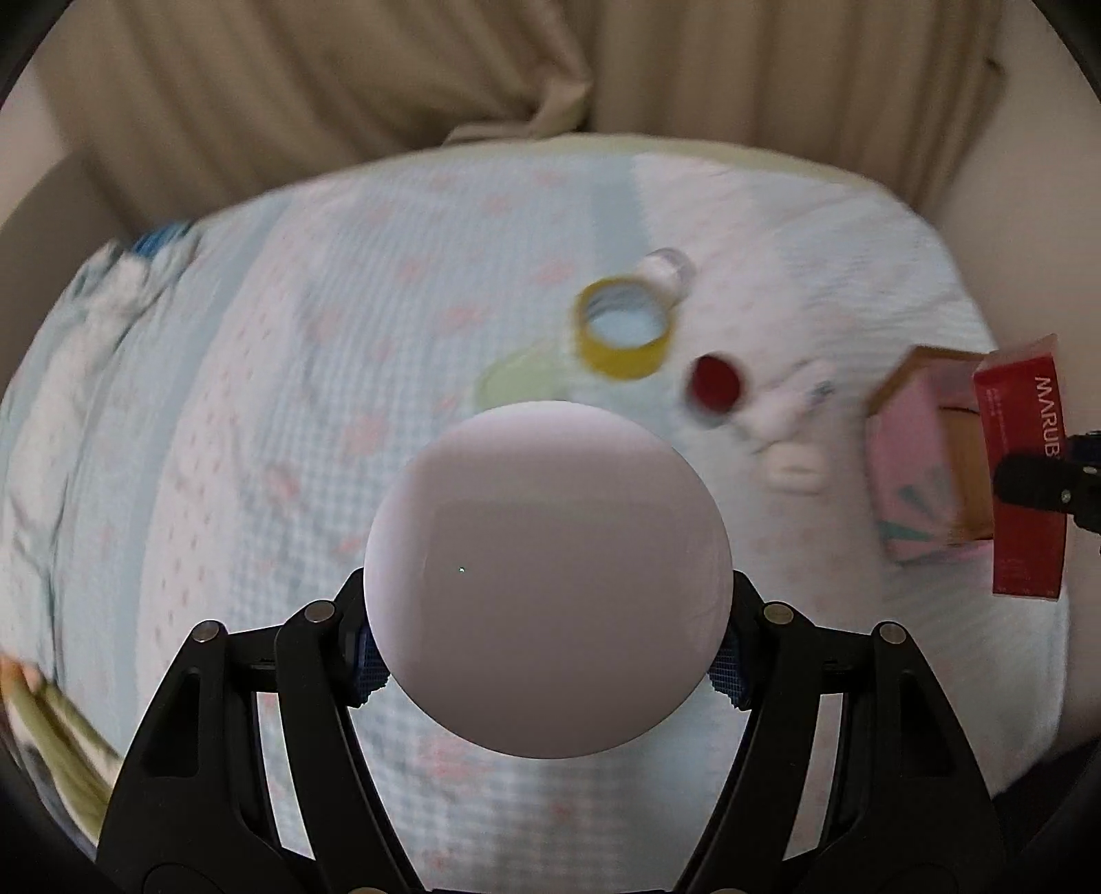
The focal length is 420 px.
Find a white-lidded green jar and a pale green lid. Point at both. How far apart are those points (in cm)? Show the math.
White-lidded green jar: at (548, 578), depth ≈ 7.7 cm
Pale green lid: at (524, 379), depth ≈ 38.7 cm
Gap in the image plane ≈ 7.5 cm
Depth gap = 38.7 - 7.7 = 31.0 cm
Total distance = √(gap in the image plane² + depth gap²) = √(7.5² + 31.0²) = 31.9 cm
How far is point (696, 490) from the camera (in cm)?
8.5
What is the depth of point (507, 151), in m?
0.598
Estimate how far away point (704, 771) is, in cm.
20.2
